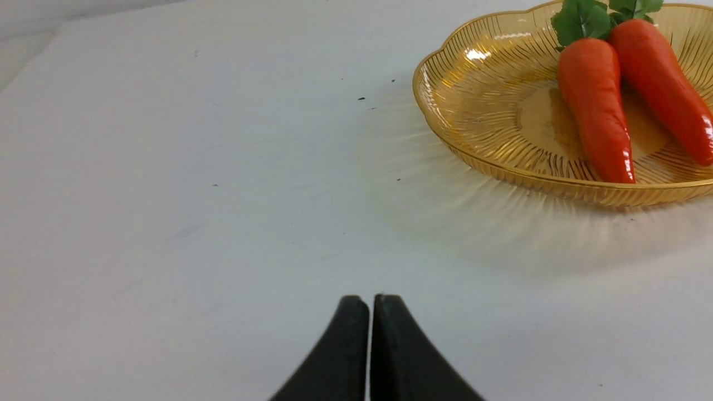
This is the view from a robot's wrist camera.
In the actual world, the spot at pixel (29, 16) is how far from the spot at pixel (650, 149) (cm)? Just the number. 78.8
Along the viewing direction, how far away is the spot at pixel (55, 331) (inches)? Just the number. 11.3
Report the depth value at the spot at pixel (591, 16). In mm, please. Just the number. 376
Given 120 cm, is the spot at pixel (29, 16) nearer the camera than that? Yes
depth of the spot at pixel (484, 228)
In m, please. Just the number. 0.305
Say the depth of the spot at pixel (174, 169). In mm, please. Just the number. 392
